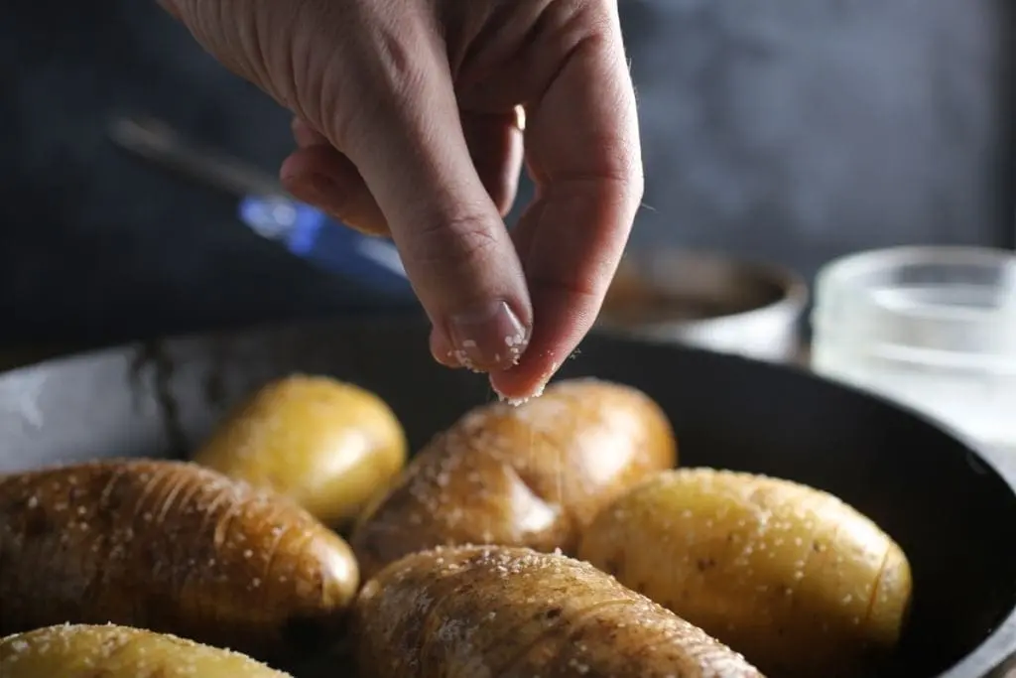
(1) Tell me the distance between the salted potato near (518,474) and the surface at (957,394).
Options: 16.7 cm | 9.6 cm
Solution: 16.7 cm
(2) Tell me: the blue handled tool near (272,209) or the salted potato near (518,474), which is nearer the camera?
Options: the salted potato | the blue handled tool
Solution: the salted potato
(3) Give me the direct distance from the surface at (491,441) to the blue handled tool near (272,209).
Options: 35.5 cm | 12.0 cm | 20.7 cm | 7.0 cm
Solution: 20.7 cm
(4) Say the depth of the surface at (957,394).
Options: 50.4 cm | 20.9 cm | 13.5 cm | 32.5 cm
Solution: 50.4 cm
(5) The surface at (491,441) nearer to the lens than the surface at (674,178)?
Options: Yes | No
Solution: Yes
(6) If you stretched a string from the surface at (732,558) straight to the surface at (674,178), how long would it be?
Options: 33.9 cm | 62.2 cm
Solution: 33.9 cm
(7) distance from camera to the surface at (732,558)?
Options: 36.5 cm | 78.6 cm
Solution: 36.5 cm
